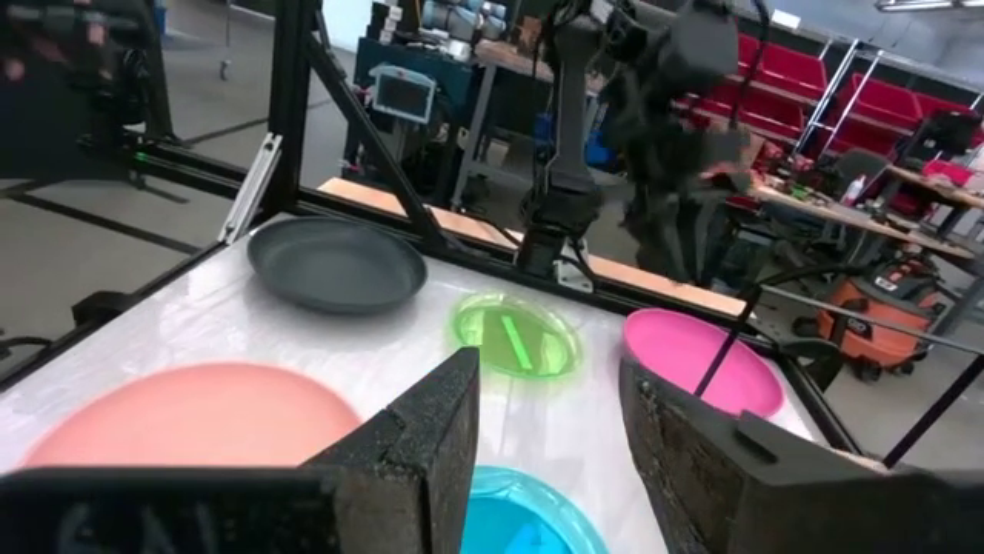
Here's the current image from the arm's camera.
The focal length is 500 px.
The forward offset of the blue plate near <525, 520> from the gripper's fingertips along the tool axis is 17.6 cm.
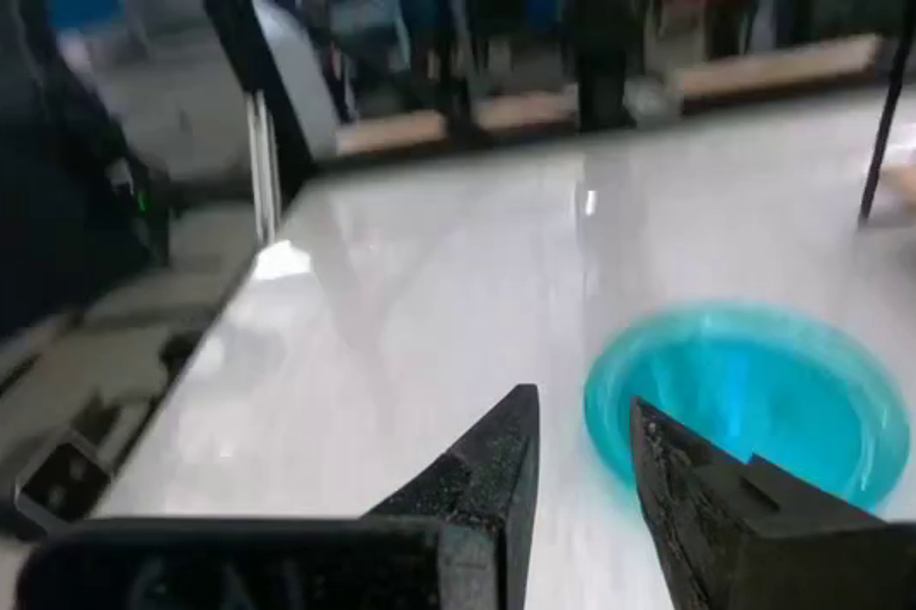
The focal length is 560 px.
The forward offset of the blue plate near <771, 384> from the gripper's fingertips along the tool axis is 17.5 cm.
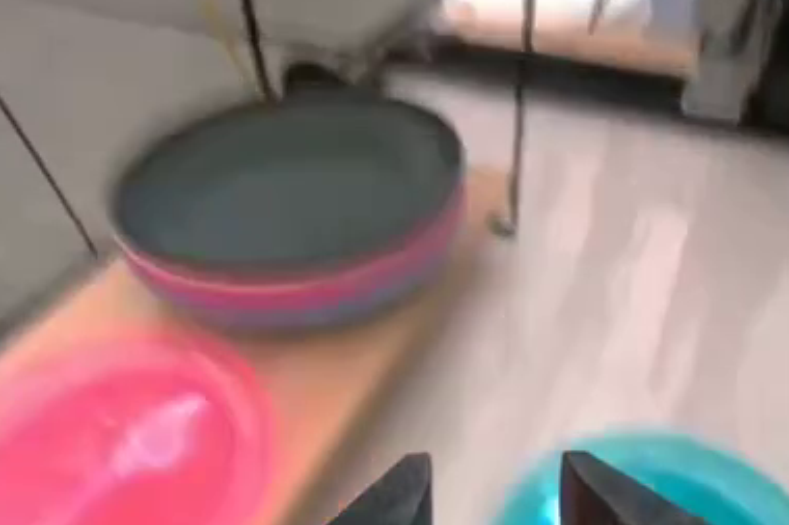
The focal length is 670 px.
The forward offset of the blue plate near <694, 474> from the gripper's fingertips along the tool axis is 20.2 cm.
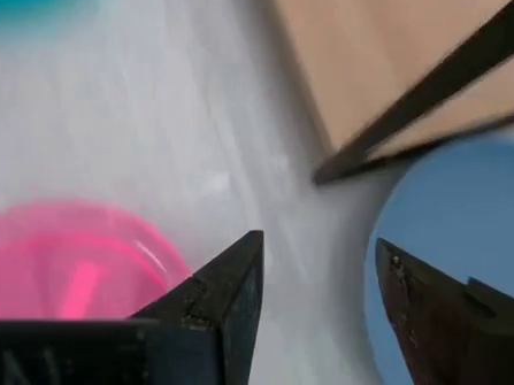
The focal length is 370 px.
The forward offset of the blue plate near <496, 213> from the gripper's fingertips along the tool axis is 13.7 cm.
